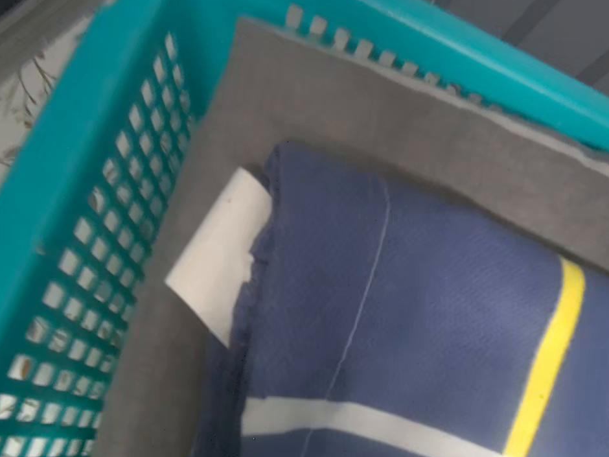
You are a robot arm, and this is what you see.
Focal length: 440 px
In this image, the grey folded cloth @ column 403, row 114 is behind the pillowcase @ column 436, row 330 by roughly 3.4 cm.
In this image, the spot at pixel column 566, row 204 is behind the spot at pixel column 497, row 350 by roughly 3.2 cm.
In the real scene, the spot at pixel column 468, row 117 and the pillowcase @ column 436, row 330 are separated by 7.6 cm, point to point.
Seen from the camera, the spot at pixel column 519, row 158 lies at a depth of 15.9 cm.
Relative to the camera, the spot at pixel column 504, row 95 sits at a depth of 19.5 cm.
